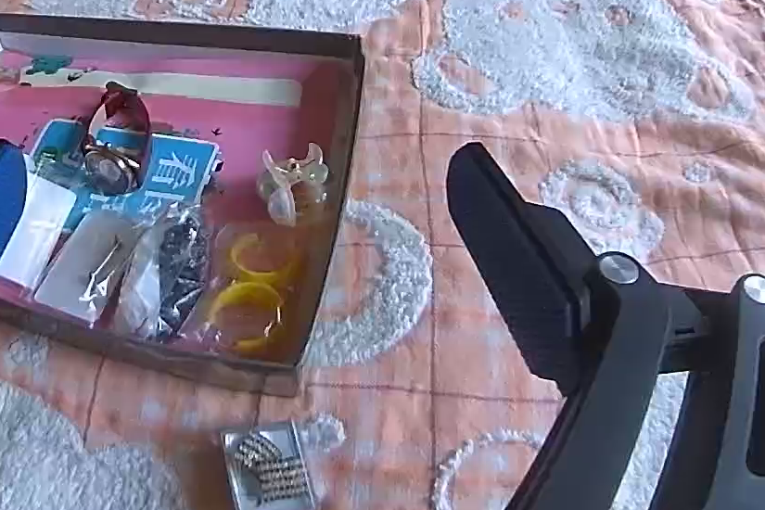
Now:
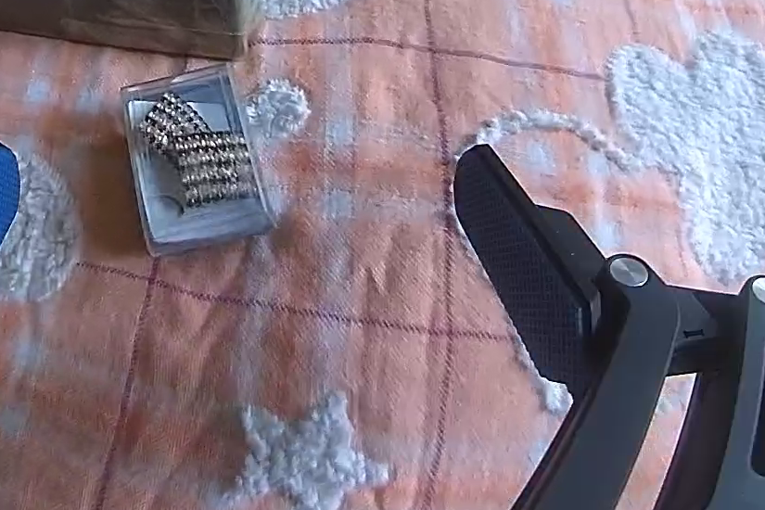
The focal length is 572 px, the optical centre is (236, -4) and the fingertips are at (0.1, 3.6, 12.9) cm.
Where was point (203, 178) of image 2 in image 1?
[275, 486]
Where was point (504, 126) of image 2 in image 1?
[476, 444]
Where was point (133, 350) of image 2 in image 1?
out of view
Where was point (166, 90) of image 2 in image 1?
[250, 429]
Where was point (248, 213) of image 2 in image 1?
[302, 504]
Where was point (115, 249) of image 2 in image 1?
out of view
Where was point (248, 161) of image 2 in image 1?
[303, 474]
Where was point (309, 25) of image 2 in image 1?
[348, 374]
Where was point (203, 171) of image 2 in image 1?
[275, 482]
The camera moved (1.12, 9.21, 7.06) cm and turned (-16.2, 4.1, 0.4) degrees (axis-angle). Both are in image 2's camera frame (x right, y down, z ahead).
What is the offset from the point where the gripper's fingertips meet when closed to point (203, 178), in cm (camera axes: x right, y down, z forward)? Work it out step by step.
In image 1: (275, 486)
Lens distortion: too large to triangulate
Depth ≈ 13.4 cm
Right of the camera = (x - centre x) · depth / focal length = (203 - 236) · 13.4 / 572 = -0.8 cm
Down from the camera = (y - centre y) · depth / focal length = (178 - (-4)) · 13.4 / 572 = 4.3 cm
Offset = (right, down, depth) - fingertips = (-0.8, 4.3, 13.4) - (0.1, 3.6, 12.9) = (-0.9, 0.7, 0.5) cm
Would the fingertips close on that exact spot? yes
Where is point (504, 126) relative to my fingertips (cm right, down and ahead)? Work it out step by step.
In image 1: (476, 444)
Lens distortion: too large to triangulate
Depth ≈ 14.5 cm
Right of the camera ≈ 7.6 cm
Down from the camera ≈ 3.7 cm
Offset = (right, down, depth) - fingertips = (7.6, 3.7, 14.5) - (0.1, 3.6, 12.9) = (7.5, 0.1, 1.6) cm
Would the fingertips close on that exact spot? no
